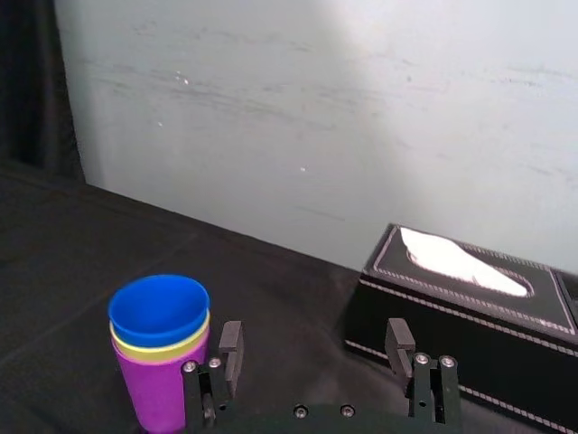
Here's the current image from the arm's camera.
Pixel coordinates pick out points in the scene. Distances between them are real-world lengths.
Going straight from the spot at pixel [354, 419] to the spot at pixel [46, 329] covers 34.4 centimetres.
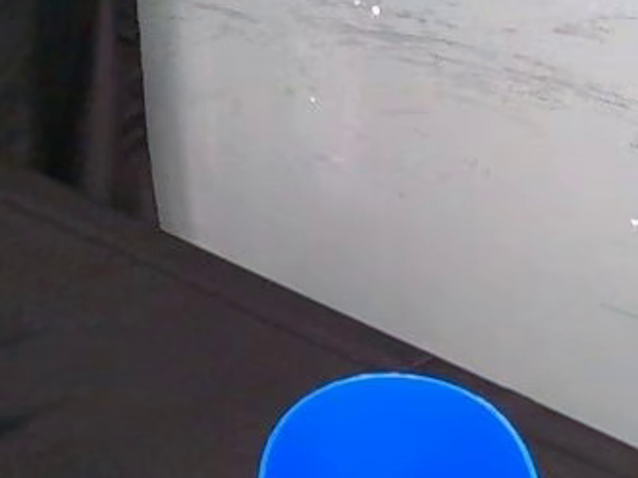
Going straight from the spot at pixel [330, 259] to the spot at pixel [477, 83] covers 30.6 centimetres.
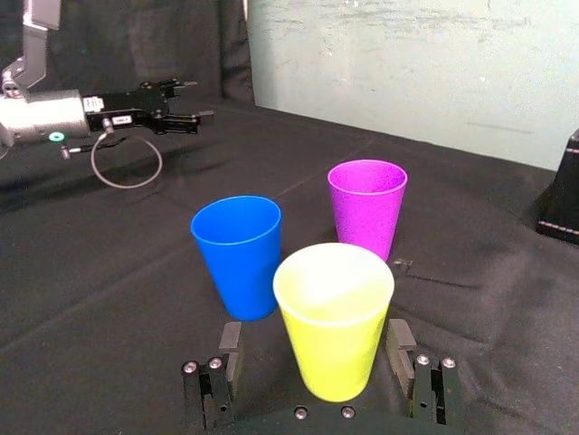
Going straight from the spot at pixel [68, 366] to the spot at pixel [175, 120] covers 30.1 centimetres.
